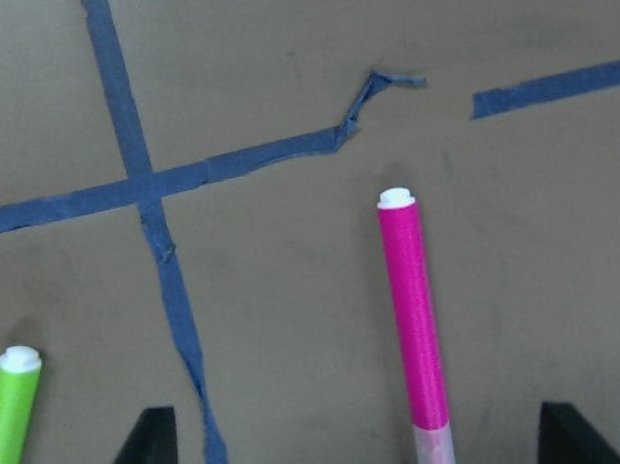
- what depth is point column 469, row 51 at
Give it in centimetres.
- 23.4 centimeters
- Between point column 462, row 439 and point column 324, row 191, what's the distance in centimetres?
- 12.3 centimeters
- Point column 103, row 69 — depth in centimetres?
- 22.6 centimeters
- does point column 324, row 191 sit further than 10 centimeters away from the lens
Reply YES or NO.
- YES
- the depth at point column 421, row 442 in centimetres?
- 25.0 centimeters
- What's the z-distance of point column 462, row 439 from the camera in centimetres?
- 25.9 centimeters
